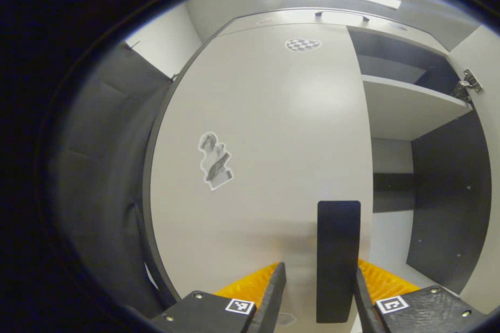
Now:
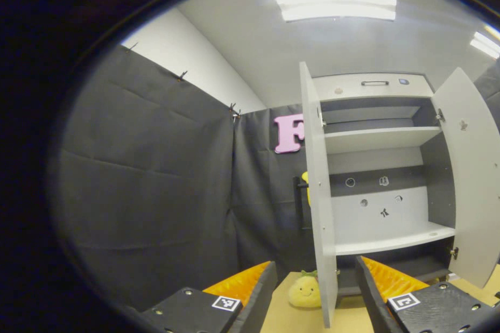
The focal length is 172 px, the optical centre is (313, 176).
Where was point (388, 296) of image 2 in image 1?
on the gripper
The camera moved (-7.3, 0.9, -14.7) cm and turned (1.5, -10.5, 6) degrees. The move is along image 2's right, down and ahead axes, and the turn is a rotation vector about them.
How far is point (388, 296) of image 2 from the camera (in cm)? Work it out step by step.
In image 1: it moves with the camera, so can't triangulate
Depth ≈ 6.8 cm
